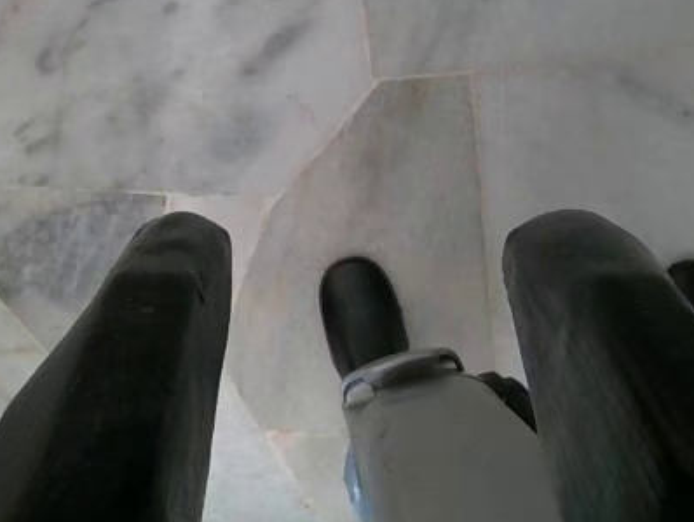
depth of the spot at [370, 325]
In metres, please. -> 0.620 metres
Now find how far the spot at [91, 123] is from the spot at [236, 222]. In metres, please. -> 0.165 metres
From the camera's point of view, is the spot at [81, 213] more than 0.5 metres away? -> Yes
Is the spot at [194, 100] more distant from the camera than 0.3 metres? -> Yes
Tell me the distance from the viewpoint to the spot at [508, 126]. In metres, please. -> 0.642 metres
Say whether the spot at [236, 222] is located less than 0.4 metres from the camera that shot this. -> No
how far away is the spot at [16, 103] from the camera in this shot
In metres, please. -> 0.639 metres
Work out how far the spot at [91, 123] is from the camera's viewpoint. In metres, please. -> 0.641 metres
